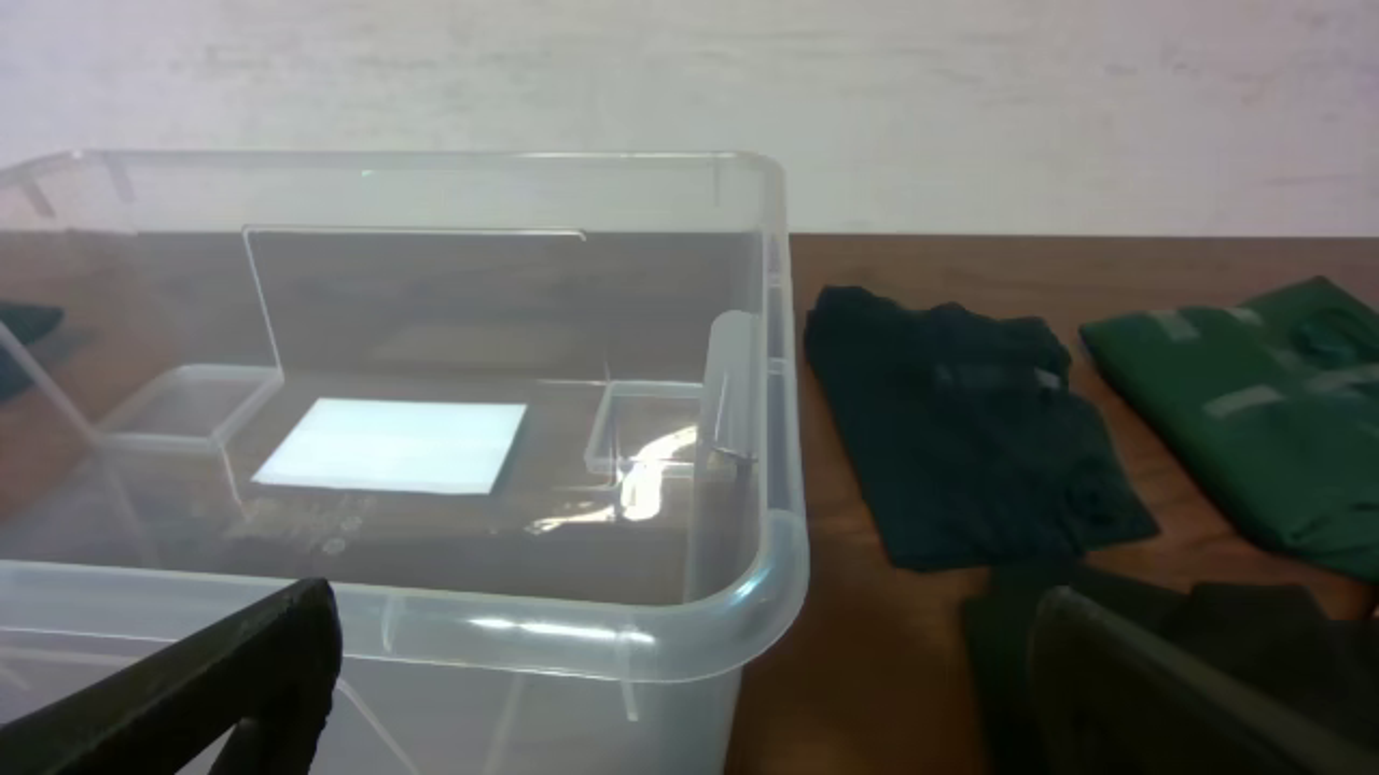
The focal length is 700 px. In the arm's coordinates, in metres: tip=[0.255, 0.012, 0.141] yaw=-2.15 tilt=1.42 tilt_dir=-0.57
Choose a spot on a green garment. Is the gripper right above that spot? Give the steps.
Green garment: pixel (1263, 410)
Where the gripper would land: below the picture
Gap right in the picture ≈ 0.264 m
Gap up in the picture ≈ 0.208 m
Picture right, in the arm's axes = (cos(yaw), sin(yaw)) = (cos(-2.15), sin(-2.15)) = (-0.547, -0.837)
Picture up, in the arm's axes = (-sin(yaw), cos(yaw)) = (0.837, -0.547)
Move = gap right × picture right + gap up × picture up = 0.264 × (-0.547, -0.837) + 0.208 × (0.837, -0.547) = (0.030, -0.335) m
New position = tip + move = (0.255, 0.012) + (0.030, -0.335) = (0.285, -0.323) m
Length of the move = √(0.030² + (-0.335)²) = 0.336 m
Lined up (within 0.02 m)? 0.336 ≥ 0.02, so no
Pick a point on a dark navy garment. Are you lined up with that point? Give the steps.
Dark navy garment: pixel (957, 420)
Where the gripper would land: below the picture
Gap right in the picture ≈ 0.125 m
Gap up in the picture ≈ 0.217 m
Picture right, in the arm's axes = (cos(yaw), sin(yaw)) = (cos(-2.15), sin(-2.15)) = (-0.547, -0.837)
Picture up, in the arm's axes = (-sin(yaw), cos(yaw)) = (0.837, -0.547)
Move = gap right × picture right + gap up × picture up = 0.125 × (-0.547, -0.837) + 0.217 × (0.837, -0.547) = (0.113, -0.223) m
New position = tip + move = (0.255, 0.012) + (0.113, -0.223) = (0.368, -0.211) m
Length of the move = √(0.113² + (-0.223)²) = 0.250 m
Lined up (within 0.02 m)? 0.250 ≥ 0.02, so no
